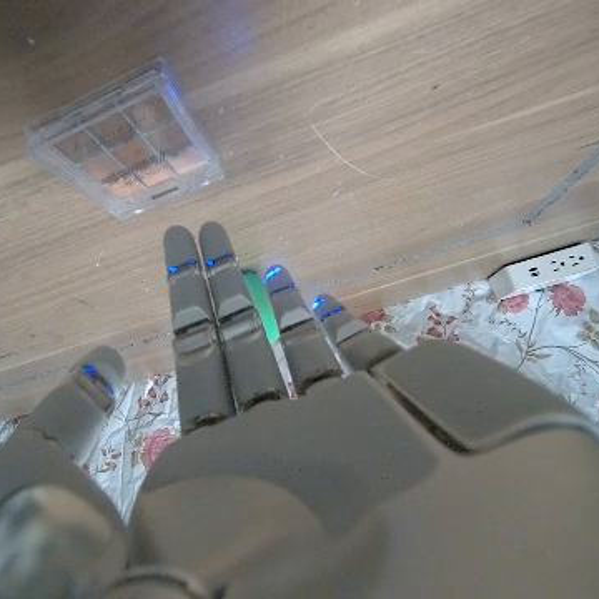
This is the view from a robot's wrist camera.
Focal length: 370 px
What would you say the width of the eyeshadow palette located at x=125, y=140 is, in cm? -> Just about 7.1 cm.
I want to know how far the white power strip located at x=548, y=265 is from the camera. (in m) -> 0.634 m from the camera.
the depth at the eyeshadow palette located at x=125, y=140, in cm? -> Depth: 17.7 cm.
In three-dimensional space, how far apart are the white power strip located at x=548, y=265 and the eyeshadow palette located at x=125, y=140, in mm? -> Around 726 mm, point to point.
